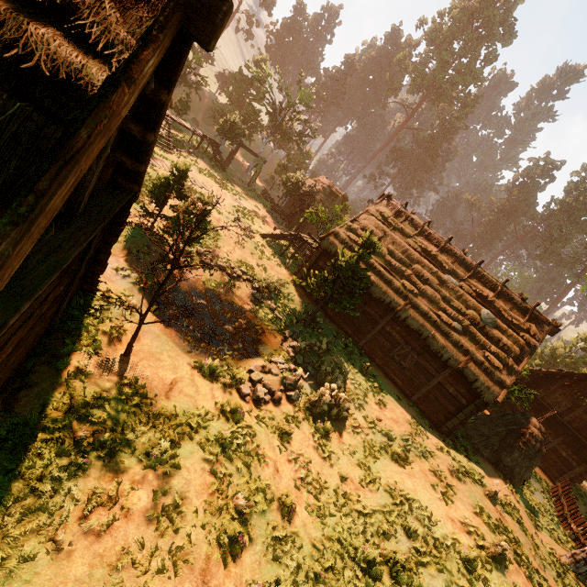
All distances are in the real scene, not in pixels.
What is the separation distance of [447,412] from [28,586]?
53.9 feet

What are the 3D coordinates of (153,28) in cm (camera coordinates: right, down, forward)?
(-139, -264, 293)

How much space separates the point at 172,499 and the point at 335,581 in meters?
4.15

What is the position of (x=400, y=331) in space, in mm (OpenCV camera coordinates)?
(5962, 2124, 16375)

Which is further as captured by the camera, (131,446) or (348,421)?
(348,421)

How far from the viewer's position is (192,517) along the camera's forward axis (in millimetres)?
5984

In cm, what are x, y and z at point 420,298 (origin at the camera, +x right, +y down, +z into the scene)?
(711, 28, 1642)

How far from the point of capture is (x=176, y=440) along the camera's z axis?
7.17m

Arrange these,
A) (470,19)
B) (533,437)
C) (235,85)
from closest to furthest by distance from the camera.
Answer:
1. (533,437)
2. (235,85)
3. (470,19)

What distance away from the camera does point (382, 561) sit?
722 cm

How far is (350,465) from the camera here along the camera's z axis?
1036 cm

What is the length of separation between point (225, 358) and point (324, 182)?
28.4 meters

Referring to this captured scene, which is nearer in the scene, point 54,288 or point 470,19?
point 54,288

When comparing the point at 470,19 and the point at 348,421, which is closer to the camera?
the point at 348,421

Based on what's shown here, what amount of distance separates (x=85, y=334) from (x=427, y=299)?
51.4 ft

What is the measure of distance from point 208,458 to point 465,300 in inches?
606

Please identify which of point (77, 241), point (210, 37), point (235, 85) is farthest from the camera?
point (235, 85)

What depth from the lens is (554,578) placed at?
9883mm

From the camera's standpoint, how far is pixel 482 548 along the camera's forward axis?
8695 millimetres

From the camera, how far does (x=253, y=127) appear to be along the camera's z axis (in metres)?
40.4

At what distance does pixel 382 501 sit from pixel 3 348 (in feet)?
34.0

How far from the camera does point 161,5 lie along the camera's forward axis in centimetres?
296

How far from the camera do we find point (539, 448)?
14.3 meters
